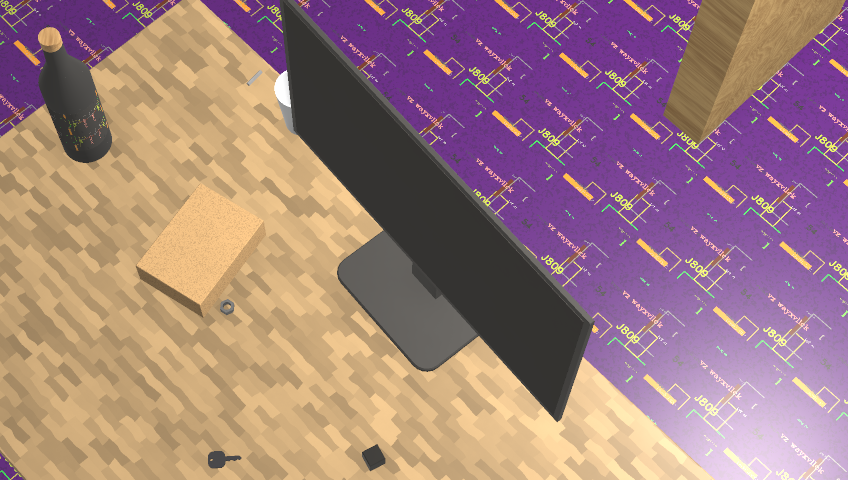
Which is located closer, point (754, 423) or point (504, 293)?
point (504, 293)

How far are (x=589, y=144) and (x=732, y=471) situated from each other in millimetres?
739

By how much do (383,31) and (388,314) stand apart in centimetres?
116.9

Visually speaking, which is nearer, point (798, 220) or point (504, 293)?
point (504, 293)

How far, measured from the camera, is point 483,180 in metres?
3.120

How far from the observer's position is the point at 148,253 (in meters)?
2.226

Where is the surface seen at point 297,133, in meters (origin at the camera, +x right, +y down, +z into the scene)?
(-0.190, -0.160, 2.275)

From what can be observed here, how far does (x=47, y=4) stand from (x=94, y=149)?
1072 mm

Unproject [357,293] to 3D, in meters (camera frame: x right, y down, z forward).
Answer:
(-0.099, 0.079, 2.252)

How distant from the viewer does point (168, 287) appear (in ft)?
7.258

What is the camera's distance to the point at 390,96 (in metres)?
3.198

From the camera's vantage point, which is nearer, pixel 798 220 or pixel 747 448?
pixel 747 448

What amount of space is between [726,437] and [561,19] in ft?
3.214

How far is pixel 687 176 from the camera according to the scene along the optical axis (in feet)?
10.288

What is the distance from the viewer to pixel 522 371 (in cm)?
208.5

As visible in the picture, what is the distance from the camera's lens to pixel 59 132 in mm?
2274

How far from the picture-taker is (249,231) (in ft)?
7.365
